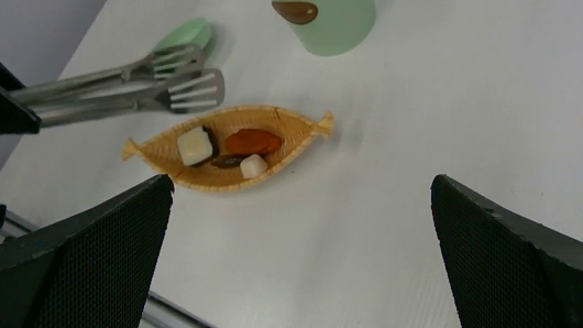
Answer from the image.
**Determine whether the orange leaf-shaped tray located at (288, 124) is positioned to the right of the gripper in the frame.**
No.

**Along the approach vector, what's the offset from the TCP to the orange leaf-shaped tray? Reply in plain English.**
The approach depth from the fingertips to the orange leaf-shaped tray is about 22.9 cm.

